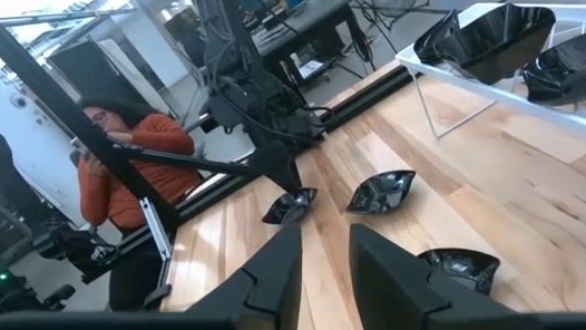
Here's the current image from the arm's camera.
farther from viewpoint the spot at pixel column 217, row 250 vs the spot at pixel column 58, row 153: the spot at pixel column 58, row 153
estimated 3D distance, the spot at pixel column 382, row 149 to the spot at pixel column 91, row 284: 79.4 cm
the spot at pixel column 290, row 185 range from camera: 61.3 cm
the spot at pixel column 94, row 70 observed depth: 361.0 cm
